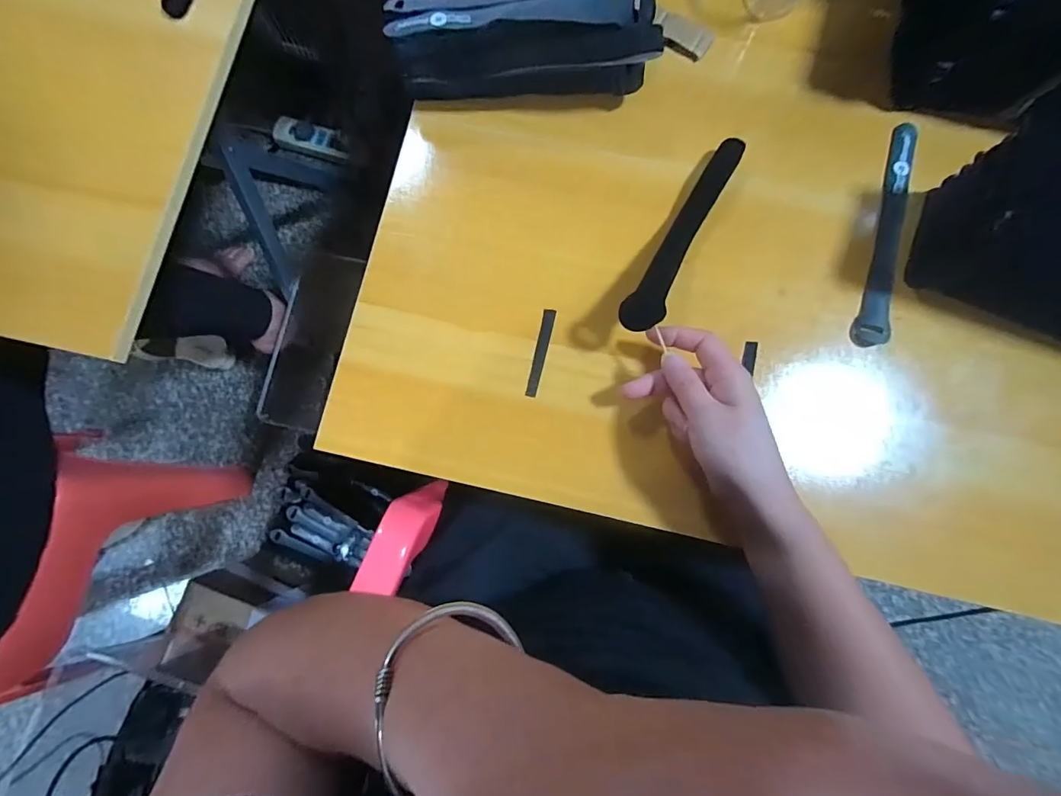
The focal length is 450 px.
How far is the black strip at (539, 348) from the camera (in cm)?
36.2
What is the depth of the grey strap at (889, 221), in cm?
37.4
